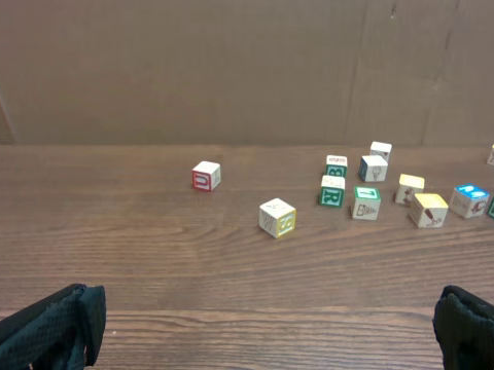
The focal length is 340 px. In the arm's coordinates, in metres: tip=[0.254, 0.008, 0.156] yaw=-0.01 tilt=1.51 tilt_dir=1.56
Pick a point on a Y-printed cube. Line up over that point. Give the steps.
Y-printed cube: pixel (278, 214)
Going straight down, the gripper lands: below the picture
Offset right in the picture ≈ 0.027 m
Offset up in the picture ≈ 0.247 m
Picture right, in the arm's axes = (cos(yaw), sin(yaw)) = (cos(-0.01), sin(-0.01)) = (1.000, -0.010)
Picture up, in the arm's axes = (-sin(yaw), cos(yaw)) = (0.010, 1.000)
Move = offset right · picture right + offset up · picture up = 0.027 · (1.000, -0.010) + 0.247 · (0.010, 1.000) = (0.029, 0.247) m
Goal = tip + move = (0.254, 0.008) + (0.029, 0.247) = (0.283, 0.255) m
Distance to move = √(0.029² + 0.247²) = 0.249 m
Already lined up (within 0.02 m)? 0.249 ≥ 0.02, so no
